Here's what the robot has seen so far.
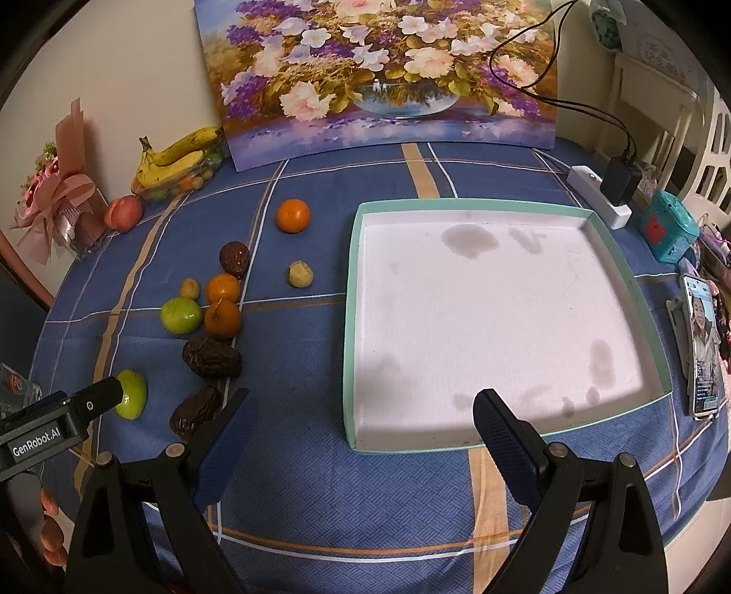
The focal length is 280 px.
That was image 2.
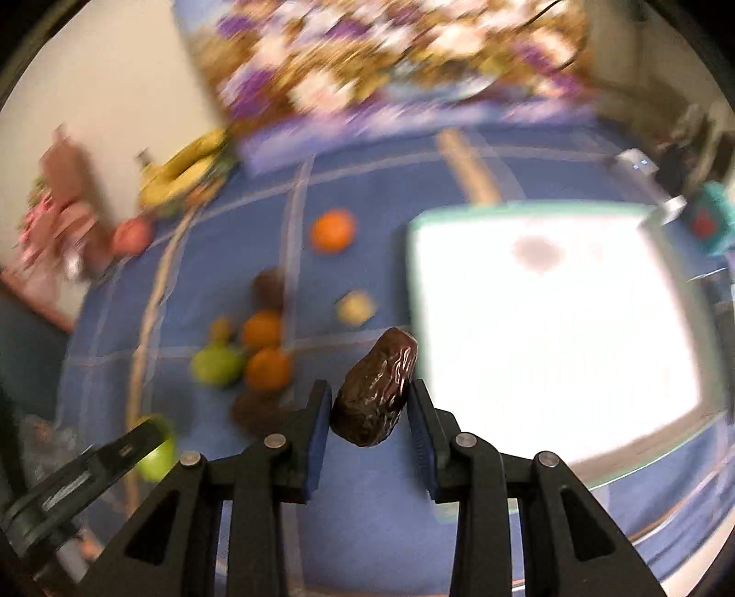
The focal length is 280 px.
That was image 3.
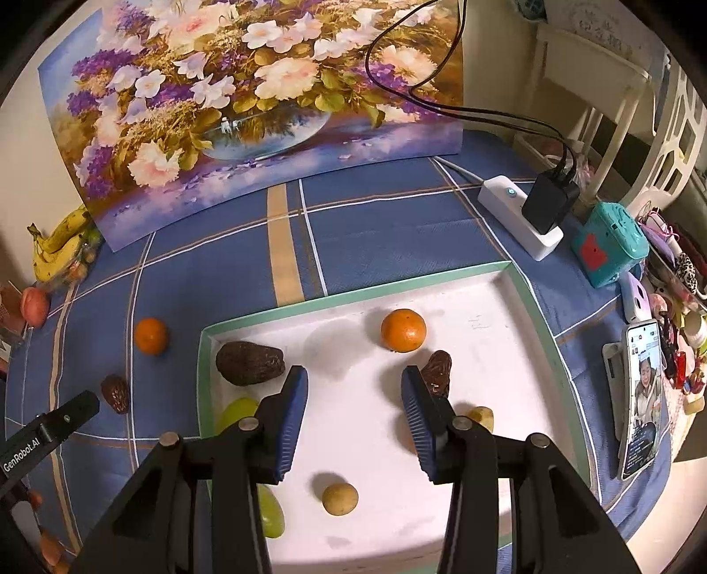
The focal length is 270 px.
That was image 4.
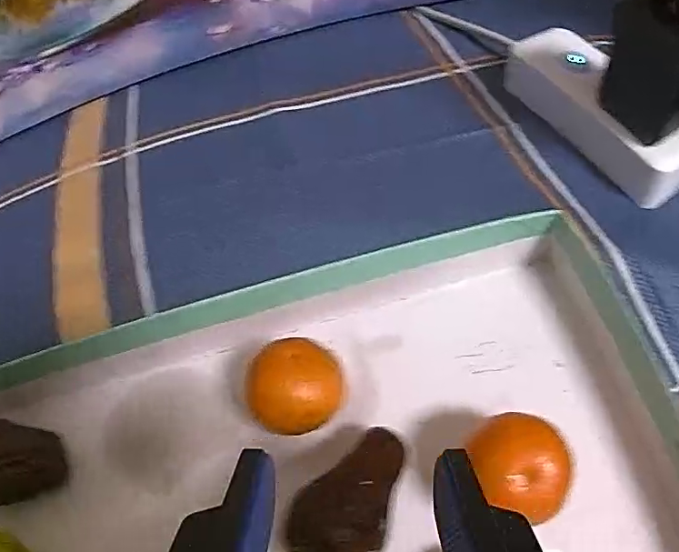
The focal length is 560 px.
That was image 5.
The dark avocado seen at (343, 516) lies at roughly 15.2 cm from the camera.
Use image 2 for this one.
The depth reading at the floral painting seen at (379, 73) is 30.8 cm.
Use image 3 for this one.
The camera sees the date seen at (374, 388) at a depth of 11.4 cm.
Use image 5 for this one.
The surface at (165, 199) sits 26.9 cm from the camera.
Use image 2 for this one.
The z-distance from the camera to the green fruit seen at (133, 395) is 19.4 cm.
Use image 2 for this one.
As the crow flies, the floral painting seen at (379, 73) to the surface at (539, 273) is 36.2 cm.
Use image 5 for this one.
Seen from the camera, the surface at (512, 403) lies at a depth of 19.9 cm.
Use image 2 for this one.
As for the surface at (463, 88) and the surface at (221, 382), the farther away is the surface at (463, 88).
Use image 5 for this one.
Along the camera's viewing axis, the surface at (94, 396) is 21.5 cm out.
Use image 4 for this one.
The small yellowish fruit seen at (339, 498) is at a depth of 14.9 cm.
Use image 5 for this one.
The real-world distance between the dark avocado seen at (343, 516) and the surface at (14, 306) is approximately 19.4 cm.
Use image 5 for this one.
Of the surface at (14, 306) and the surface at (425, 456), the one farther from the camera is the surface at (14, 306).
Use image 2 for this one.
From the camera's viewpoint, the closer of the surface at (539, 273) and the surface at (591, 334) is the surface at (591, 334).
